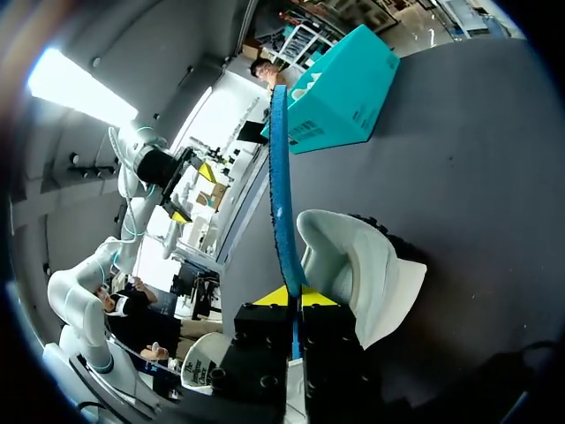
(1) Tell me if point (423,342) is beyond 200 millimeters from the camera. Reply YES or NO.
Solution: NO
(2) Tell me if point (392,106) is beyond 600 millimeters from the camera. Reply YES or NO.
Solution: NO
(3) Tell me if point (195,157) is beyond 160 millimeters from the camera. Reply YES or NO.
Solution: YES
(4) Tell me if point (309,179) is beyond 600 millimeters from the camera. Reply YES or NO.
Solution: NO
